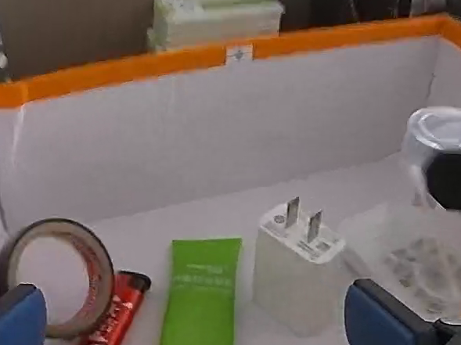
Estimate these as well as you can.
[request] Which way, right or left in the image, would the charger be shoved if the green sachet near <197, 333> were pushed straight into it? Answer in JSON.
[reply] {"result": "right"}
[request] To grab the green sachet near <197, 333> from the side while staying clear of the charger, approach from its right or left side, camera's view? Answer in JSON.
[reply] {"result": "left"}
